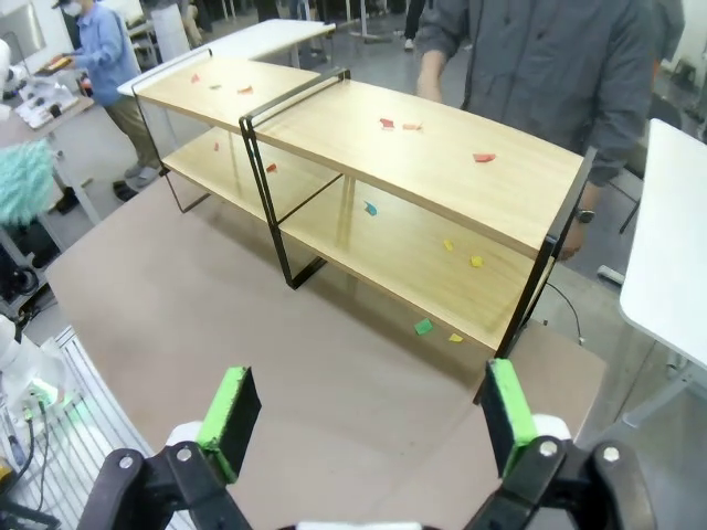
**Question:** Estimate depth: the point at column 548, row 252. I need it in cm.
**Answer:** Approximately 32.8 centimetres.

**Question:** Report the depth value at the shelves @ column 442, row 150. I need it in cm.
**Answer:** Approximately 44.1 centimetres.

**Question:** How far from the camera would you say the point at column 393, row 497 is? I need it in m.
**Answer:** Approximately 0.497 metres.

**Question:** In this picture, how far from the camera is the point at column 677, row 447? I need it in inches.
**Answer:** Approximately 40.7 inches.

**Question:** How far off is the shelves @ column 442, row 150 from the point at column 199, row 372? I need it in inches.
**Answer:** Approximately 20.9 inches.

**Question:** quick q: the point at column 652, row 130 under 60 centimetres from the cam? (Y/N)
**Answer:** N.

